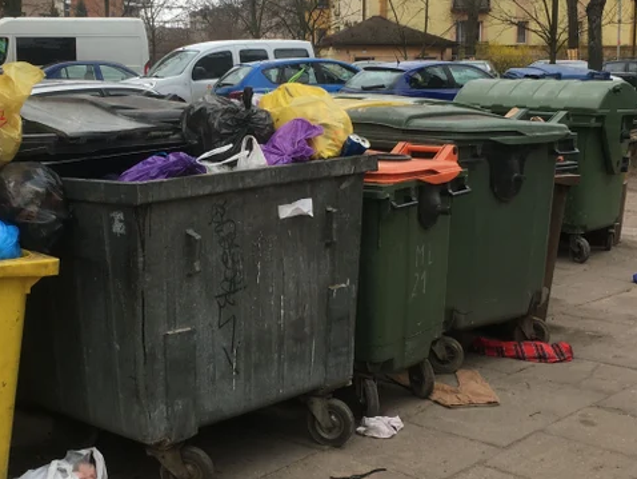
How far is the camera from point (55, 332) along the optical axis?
4.05 meters

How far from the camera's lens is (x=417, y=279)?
5.13 m

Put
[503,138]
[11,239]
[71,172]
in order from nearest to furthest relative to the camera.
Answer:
[11,239]
[71,172]
[503,138]

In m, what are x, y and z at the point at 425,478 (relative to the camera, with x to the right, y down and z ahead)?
(0.43, 0.98, 4.35)

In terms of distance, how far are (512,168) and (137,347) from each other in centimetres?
292

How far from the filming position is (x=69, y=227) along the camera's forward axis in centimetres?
385

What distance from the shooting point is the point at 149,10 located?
40255 millimetres

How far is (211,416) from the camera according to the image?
4110mm

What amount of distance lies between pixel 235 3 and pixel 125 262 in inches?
1246

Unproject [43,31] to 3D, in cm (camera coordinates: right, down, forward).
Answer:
(-537, -406, 1987)

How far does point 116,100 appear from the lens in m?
4.82

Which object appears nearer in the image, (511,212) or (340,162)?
(340,162)

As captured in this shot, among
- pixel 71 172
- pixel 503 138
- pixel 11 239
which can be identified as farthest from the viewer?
pixel 503 138

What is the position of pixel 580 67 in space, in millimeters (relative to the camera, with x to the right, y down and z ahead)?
(6484, -4294, 26567)

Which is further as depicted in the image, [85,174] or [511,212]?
[511,212]

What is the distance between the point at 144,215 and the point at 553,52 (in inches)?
1356

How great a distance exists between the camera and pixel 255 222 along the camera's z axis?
13.8ft

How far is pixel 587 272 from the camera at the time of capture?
8.59m

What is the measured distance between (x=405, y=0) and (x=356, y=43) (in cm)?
400

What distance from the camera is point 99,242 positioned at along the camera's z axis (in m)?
3.78

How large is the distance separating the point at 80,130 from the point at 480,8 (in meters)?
42.1

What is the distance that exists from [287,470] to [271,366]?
0.44m
